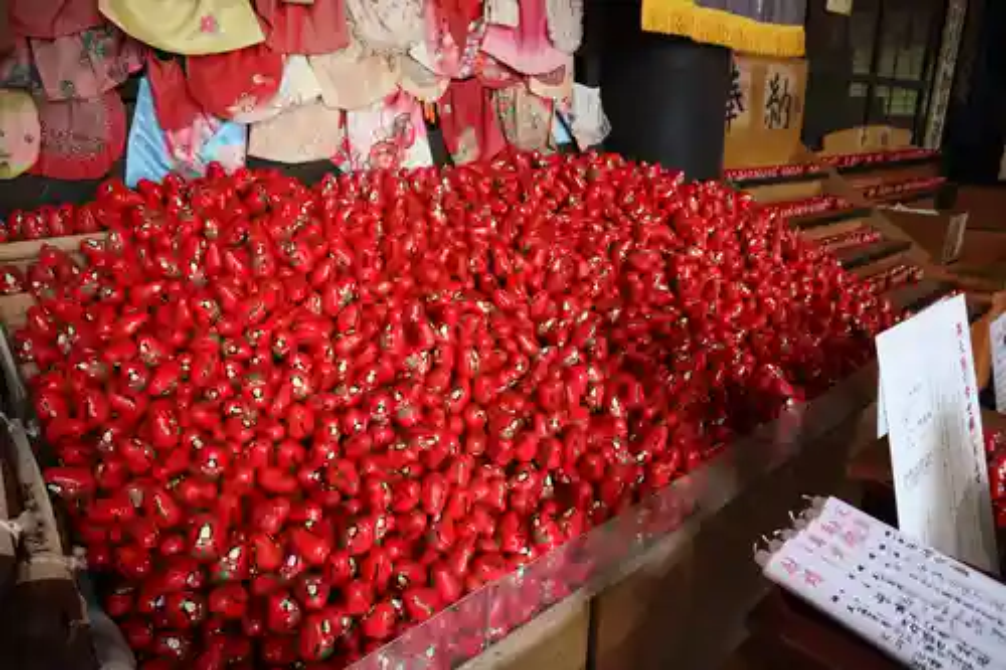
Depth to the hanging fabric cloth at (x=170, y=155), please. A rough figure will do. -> 73in
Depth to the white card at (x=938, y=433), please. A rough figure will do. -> 45in
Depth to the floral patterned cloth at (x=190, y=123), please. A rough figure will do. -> 73in
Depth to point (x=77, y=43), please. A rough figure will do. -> 67in
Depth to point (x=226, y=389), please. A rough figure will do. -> 50in
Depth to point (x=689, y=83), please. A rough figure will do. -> 100in
